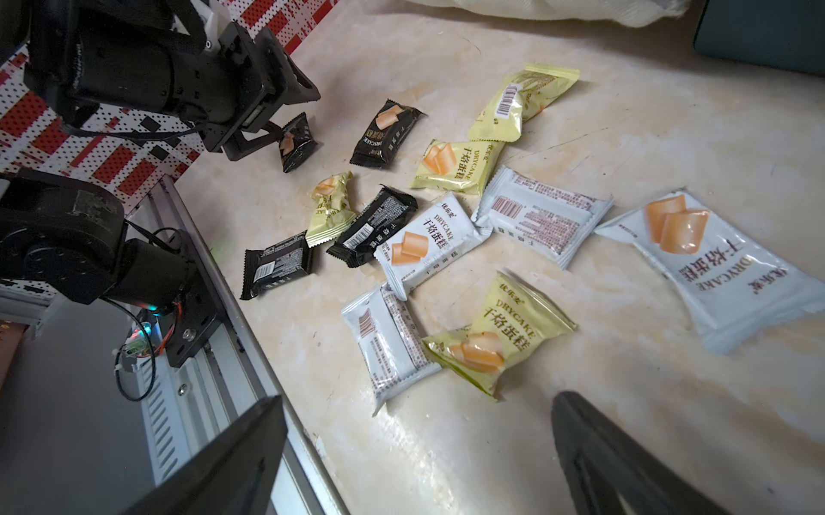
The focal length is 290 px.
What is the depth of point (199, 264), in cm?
35.4
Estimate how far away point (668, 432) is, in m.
0.141
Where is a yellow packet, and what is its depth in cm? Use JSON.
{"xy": [499, 338], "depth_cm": 16.1}
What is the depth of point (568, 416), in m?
0.088
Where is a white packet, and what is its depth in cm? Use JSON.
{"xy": [389, 343], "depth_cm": 19.9}
